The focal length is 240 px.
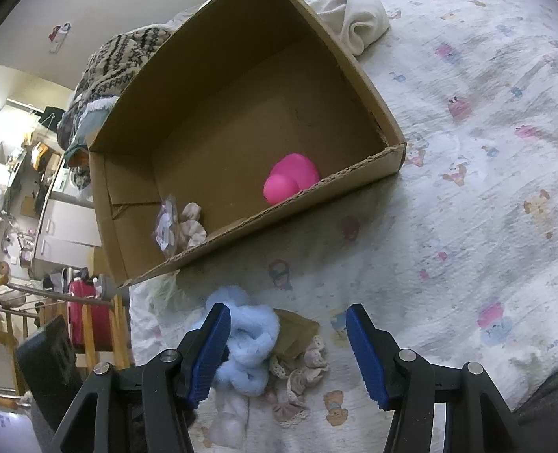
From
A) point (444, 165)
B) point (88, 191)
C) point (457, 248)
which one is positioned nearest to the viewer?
point (457, 248)

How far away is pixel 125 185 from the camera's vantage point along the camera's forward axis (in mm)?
267

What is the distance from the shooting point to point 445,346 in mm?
108

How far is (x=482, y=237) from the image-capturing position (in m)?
0.110

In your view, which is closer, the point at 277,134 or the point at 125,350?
the point at 277,134

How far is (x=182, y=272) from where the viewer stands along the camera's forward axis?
0.273 metres

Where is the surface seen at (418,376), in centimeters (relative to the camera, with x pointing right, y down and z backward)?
(4.4, 4.6, -5.6)

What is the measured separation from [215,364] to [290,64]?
25.8cm

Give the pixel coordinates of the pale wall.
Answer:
[107, 10]

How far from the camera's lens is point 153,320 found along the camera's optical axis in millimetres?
305

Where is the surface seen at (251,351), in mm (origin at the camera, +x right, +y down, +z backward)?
(-20, 85, -150)

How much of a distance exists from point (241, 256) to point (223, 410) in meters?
0.148

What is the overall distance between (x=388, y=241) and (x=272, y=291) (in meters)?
0.106

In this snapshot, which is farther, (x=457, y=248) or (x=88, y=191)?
(x=88, y=191)

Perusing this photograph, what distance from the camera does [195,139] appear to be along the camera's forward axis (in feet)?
0.893

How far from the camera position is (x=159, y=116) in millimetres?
248

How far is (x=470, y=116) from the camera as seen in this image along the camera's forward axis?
143 millimetres

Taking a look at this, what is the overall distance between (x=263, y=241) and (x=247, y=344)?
9.5 cm
